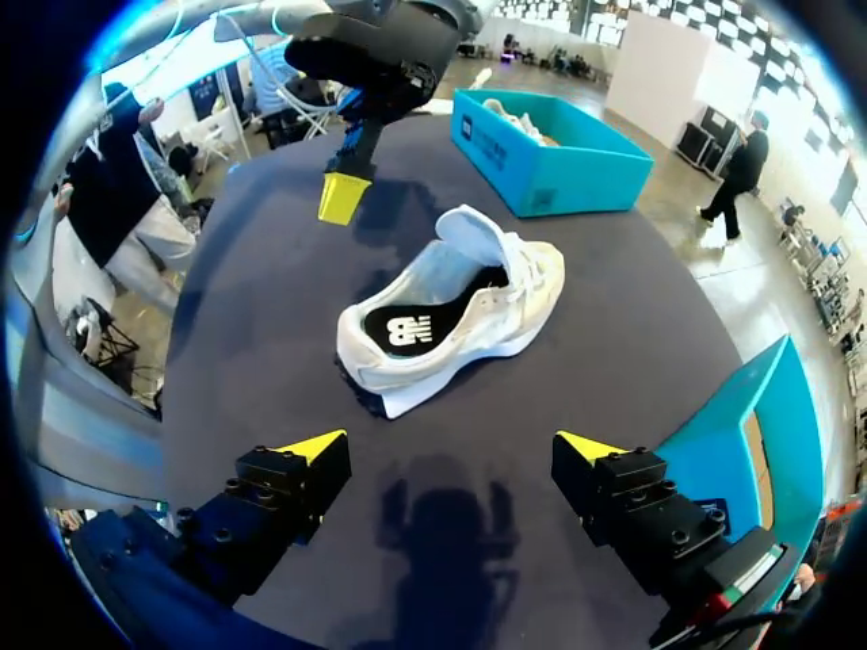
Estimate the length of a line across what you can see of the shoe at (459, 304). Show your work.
Physical size ≈ 24.4 cm
Endpoints: (361, 400), (525, 241)
Size in pixels = √((525 - 361)² + (400 - 241)²) = 228 px
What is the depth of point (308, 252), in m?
0.392
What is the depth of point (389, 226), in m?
0.420
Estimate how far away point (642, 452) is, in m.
0.071
